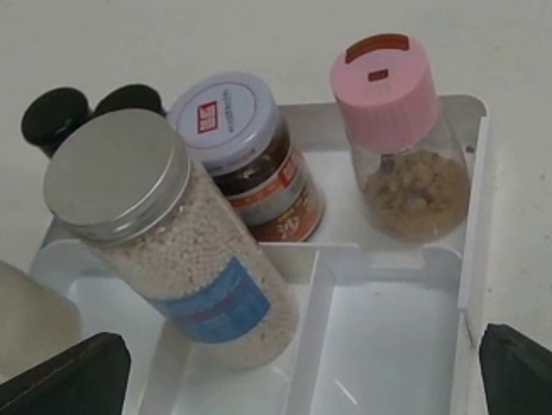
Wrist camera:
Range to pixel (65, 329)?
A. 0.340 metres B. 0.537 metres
A
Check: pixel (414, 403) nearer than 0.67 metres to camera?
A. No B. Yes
B
